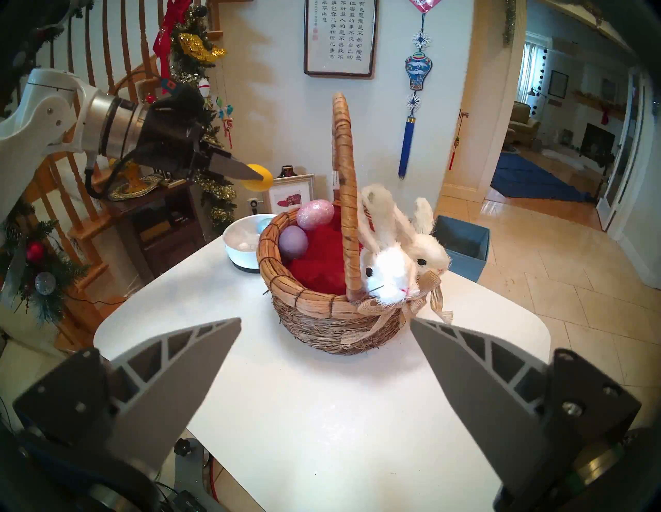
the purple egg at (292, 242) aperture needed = 4.1 cm.
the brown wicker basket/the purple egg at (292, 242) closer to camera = The brown wicker basket.
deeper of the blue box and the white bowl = The blue box.
